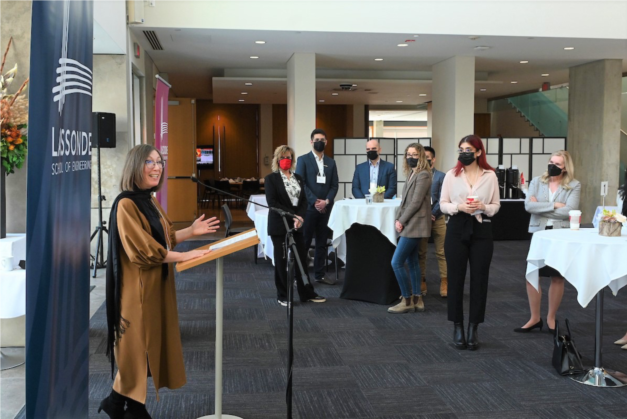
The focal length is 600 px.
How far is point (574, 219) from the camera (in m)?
4.414
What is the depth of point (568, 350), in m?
4.016
